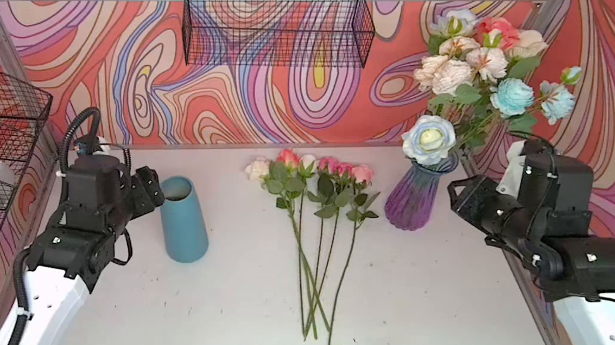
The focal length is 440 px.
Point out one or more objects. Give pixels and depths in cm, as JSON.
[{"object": "pink rosebud spray", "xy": [497, 31], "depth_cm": 77.3}, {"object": "white blue-edged rose stem", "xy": [431, 139], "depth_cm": 72.2}, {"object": "white blue rose stem", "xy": [458, 23], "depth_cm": 82.5}, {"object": "cream pink rose stem", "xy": [530, 43], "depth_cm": 82.7}]
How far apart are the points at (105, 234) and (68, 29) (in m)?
0.66
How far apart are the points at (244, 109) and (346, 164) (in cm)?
31.4
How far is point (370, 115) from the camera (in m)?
1.20
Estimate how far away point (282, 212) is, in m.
1.11
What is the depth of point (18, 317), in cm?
44.7
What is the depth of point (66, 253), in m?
0.51
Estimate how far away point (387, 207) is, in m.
1.08
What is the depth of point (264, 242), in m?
1.03
